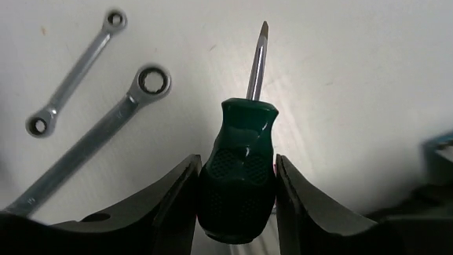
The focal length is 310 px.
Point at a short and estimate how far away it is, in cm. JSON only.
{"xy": [74, 76], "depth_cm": 27.9}
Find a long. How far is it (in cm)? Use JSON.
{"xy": [103, 135], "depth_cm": 28.0}
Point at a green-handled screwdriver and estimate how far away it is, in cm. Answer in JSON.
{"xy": [237, 179], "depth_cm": 12.1}
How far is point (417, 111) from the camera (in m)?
0.316
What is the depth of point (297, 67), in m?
0.302
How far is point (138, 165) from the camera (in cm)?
28.9
